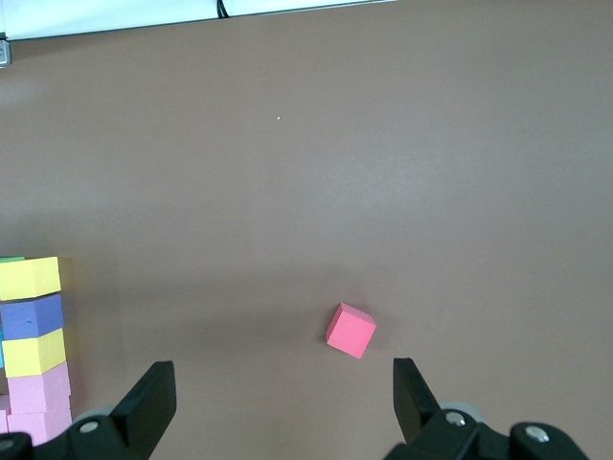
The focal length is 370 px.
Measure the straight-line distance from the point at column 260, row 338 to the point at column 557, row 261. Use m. 0.527
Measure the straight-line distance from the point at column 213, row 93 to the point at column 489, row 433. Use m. 0.648
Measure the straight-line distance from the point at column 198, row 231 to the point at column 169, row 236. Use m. 0.054
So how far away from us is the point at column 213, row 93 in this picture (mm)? 639
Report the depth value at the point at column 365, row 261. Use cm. 63.8
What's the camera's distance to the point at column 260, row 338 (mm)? 652
